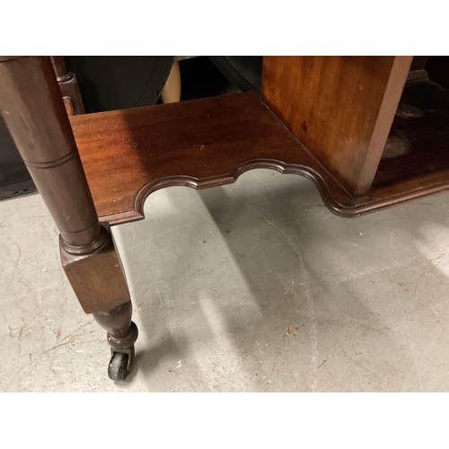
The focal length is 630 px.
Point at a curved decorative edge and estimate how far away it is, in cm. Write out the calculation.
Pixel: (234, 177)
Endpoints: (137, 193), (342, 188)
Size in the image = √((342 - 137)² + (193 - 188)²) = 205 px
Real size ≈ 34.0 cm
Distance = focal length × real size / size in the image = 630 × 34.0 / 205 = 104.5 cm
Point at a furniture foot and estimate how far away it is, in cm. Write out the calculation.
Pixel: (119, 338)
Endpoints: (118, 305), (122, 380)
Size in the image = √((122 - 118)² + (380 - 305)²) = 75 px
Real size ≈ 12.3 cm
Distance = focal length × real size / size in the image = 630 × 12.3 / 75 = 103.3 cm
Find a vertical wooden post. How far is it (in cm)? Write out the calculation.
Pixel: (68, 86)
Endpoints: (57, 57), (78, 114)
Size in the image = √((78 - 57)² + (114 - 57)²) = 61 px
Real size ≈ 12.9 cm
Distance = focal length × real size / size in the image = 630 × 12.9 / 61 = 133.2 cm
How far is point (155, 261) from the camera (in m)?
1.261
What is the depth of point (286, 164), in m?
1.087
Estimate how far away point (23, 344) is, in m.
1.113
